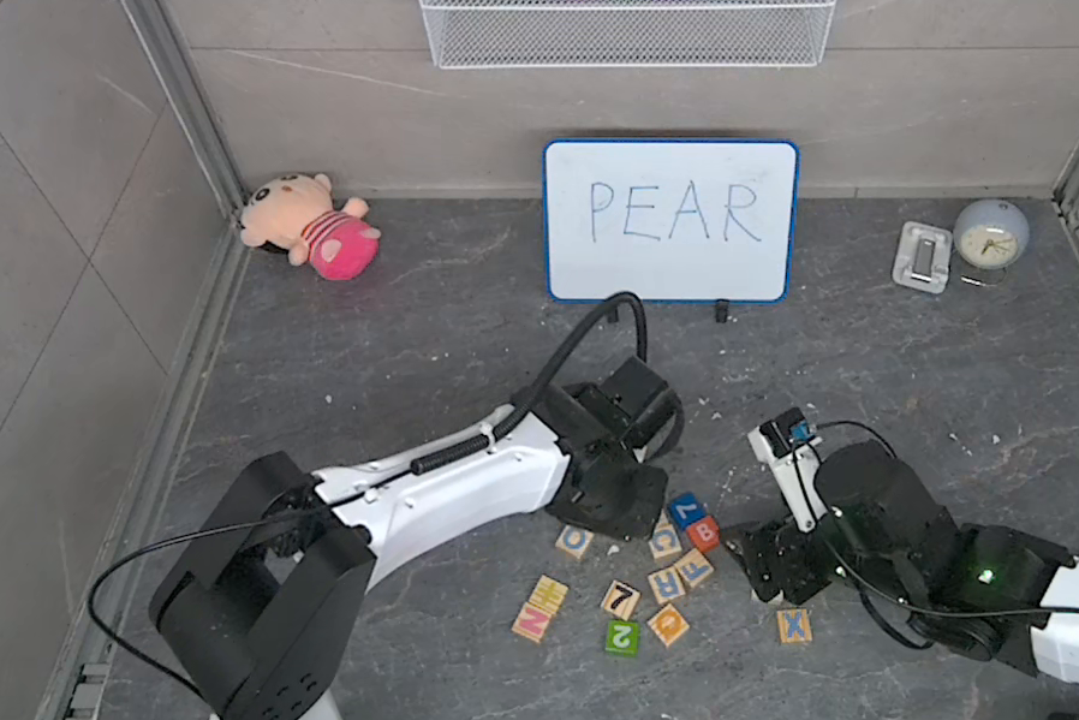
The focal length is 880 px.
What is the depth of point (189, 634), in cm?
47.1
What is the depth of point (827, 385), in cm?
104.0
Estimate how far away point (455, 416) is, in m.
1.017
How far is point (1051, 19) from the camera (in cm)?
105.7
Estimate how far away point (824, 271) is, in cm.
115.2
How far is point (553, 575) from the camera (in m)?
0.887
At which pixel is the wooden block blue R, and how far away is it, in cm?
(666, 585), 87.3 cm
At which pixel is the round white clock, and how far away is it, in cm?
(991, 233), 109.5 cm
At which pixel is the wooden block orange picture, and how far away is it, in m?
(669, 624), 0.851 m
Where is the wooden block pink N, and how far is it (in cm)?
(531, 624), 85.5 cm
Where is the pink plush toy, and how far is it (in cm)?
(300, 213), 112.1 cm
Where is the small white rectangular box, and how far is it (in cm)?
(922, 257), 114.4 cm
